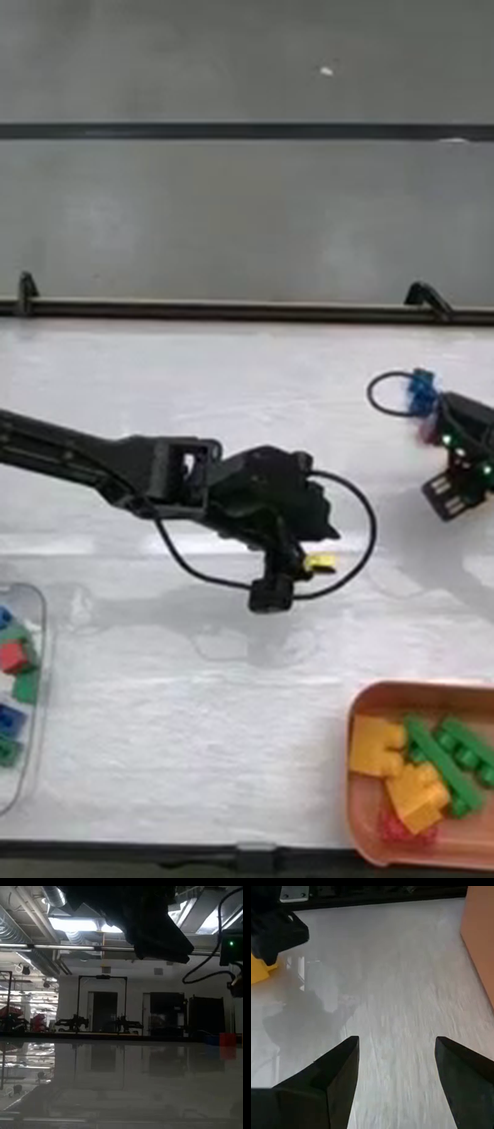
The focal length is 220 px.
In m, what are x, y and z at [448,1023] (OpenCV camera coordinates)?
(0.096, 0.020, 0.278)

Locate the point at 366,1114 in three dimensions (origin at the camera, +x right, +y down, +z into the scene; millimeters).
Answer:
(-7, 110, 222)

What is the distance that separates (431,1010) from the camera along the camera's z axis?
0.943 ft

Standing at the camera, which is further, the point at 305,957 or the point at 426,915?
the point at 426,915

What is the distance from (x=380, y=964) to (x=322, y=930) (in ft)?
0.409

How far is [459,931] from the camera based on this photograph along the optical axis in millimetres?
369

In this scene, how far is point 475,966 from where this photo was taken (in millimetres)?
327

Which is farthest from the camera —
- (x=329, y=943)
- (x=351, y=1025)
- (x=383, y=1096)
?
(x=329, y=943)

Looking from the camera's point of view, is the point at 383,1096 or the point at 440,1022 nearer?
the point at 383,1096

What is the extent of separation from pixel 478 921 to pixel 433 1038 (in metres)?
0.167

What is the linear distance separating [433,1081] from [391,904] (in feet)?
1.059

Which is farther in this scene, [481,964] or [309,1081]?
[481,964]

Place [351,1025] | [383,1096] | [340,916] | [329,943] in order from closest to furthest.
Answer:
1. [383,1096]
2. [351,1025]
3. [329,943]
4. [340,916]

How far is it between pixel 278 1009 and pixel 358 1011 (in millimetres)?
105

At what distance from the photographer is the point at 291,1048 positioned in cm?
26.0

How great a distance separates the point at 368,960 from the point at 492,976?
0.171 m

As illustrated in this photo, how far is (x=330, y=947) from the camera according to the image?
348 millimetres

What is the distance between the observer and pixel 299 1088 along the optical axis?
2.32 inches

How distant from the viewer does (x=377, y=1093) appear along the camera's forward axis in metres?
0.233

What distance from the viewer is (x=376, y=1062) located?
251 mm

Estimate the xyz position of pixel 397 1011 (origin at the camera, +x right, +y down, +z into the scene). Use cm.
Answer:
(3.3, 0.5, 28.7)

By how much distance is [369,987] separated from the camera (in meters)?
0.307

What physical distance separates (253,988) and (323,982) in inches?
3.91
